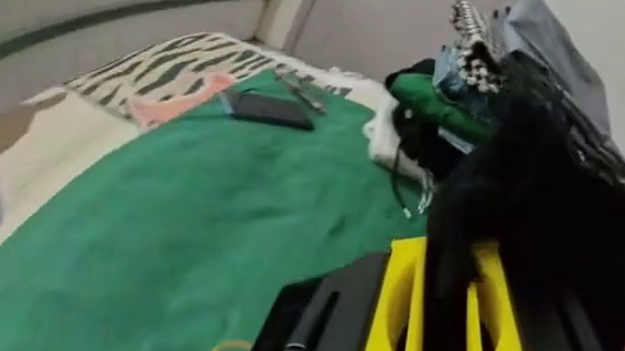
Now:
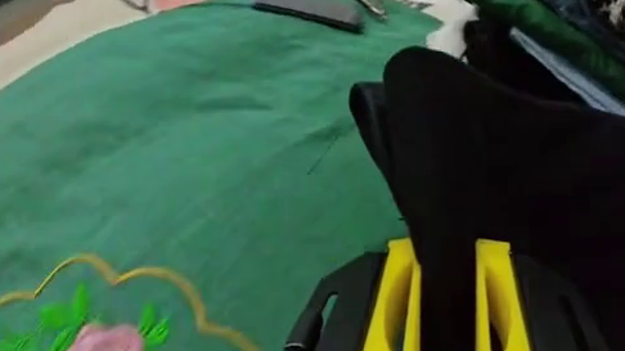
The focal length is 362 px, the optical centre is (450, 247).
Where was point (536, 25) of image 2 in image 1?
[458, 125]
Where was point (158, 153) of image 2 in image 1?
[236, 262]
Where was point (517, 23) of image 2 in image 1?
[443, 125]
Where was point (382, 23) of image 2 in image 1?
[324, 117]
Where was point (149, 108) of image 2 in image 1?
[206, 225]
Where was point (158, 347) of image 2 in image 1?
out of view
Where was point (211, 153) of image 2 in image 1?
[273, 256]
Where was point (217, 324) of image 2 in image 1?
out of view
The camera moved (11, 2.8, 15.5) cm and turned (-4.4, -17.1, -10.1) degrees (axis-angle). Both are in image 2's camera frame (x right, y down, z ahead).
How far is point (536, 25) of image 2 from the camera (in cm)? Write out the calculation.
Same point in image 1: (458, 125)
Lens distortion: too large to triangulate
Estimated depth: about 33.8 cm
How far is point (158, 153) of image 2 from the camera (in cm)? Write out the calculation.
Same point in image 1: (236, 262)
Lens distortion: too large to triangulate
Estimated depth: about 21.0 cm
